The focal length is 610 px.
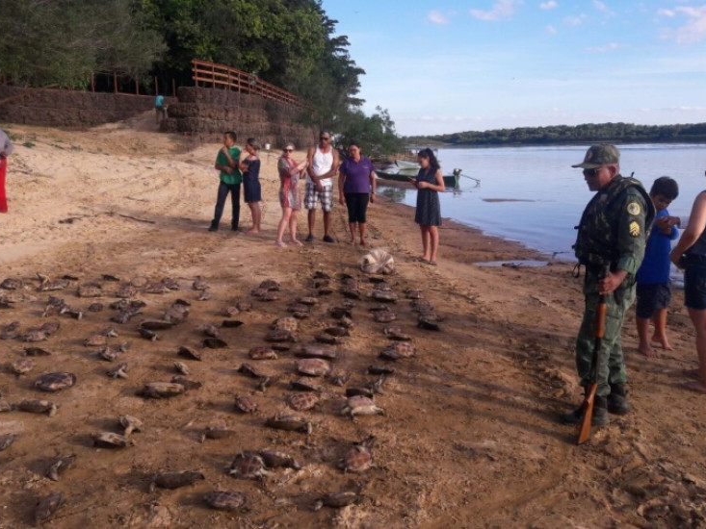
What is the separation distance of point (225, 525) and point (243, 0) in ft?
104

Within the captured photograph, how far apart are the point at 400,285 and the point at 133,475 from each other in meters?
5.04

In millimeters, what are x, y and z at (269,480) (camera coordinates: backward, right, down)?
(-3437, -475, 1226)

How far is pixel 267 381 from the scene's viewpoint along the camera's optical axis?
15.4 feet

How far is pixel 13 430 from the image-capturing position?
12.7ft

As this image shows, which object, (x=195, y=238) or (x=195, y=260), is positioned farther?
(x=195, y=238)

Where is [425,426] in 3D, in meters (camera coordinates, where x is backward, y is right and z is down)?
(-4.17, 0.50, 1.11)

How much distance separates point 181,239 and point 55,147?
859 cm

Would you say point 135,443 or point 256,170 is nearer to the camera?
point 135,443

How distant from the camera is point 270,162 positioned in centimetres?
2392

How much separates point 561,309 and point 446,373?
124 inches

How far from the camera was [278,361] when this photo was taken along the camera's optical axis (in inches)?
205

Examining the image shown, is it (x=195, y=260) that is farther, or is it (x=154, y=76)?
(x=154, y=76)

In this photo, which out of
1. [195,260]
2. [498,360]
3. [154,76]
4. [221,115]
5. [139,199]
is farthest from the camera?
[154,76]

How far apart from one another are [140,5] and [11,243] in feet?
77.7

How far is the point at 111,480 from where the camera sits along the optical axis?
337cm

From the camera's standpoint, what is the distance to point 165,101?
1112 inches

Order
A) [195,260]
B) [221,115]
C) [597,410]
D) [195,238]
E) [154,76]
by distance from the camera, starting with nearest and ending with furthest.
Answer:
[597,410], [195,260], [195,238], [221,115], [154,76]

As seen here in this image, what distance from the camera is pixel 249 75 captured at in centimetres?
2920

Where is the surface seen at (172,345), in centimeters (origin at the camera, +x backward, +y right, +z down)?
(-546, -162, 73)

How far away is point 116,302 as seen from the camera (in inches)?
255

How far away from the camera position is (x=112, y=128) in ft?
85.1

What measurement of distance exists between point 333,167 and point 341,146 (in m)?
34.7
